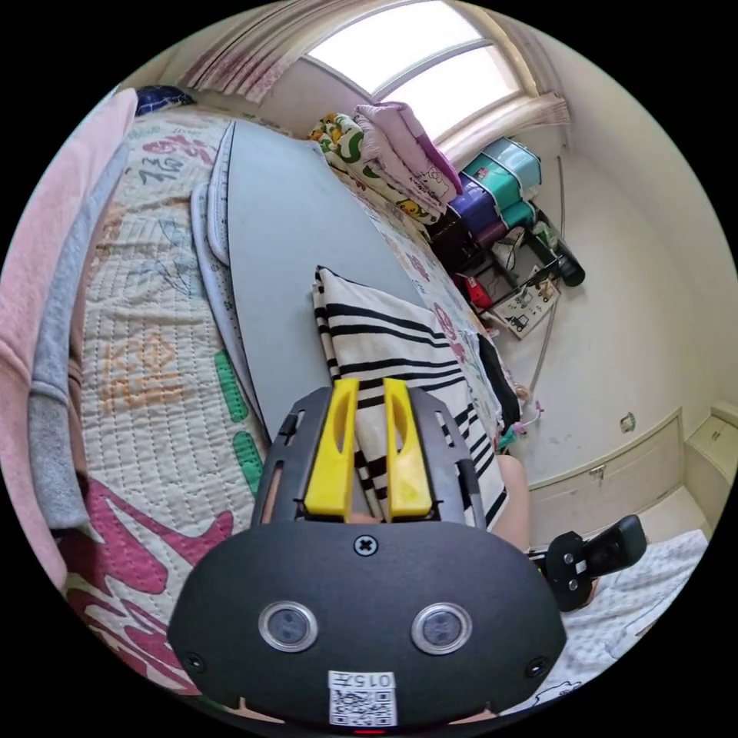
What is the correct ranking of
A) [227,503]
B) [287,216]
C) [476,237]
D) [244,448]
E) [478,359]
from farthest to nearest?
[476,237], [478,359], [287,216], [244,448], [227,503]

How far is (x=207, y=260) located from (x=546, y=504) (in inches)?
145.59

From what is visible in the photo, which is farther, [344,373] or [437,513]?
[344,373]

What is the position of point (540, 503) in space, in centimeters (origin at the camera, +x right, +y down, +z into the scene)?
(234.3, 176.1, 211.2)

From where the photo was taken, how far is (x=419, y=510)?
61 millimetres

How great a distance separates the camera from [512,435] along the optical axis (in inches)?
93.15

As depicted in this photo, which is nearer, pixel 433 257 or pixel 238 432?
pixel 238 432

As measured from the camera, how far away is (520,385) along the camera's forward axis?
7.469 ft

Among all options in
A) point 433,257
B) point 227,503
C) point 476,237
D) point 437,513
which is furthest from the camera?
point 476,237

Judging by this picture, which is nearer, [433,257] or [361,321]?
[361,321]

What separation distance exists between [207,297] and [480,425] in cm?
57.8

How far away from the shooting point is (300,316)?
0.267 m

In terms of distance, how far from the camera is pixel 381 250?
639mm

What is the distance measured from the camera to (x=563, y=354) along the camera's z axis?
83.56 inches

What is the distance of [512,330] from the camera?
8.054 feet

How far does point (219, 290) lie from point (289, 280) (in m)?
0.101

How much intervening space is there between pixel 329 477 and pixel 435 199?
2.037 meters

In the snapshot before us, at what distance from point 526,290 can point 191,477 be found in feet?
10.071

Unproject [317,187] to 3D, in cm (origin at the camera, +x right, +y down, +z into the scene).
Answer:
(-18.3, -63.6, 55.1)

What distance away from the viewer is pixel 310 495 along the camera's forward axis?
0.210 ft

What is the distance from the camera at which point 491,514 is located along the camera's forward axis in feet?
0.960

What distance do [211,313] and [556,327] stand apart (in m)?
3.310

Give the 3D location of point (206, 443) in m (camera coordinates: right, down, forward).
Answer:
(-0.145, 0.059, 0.152)
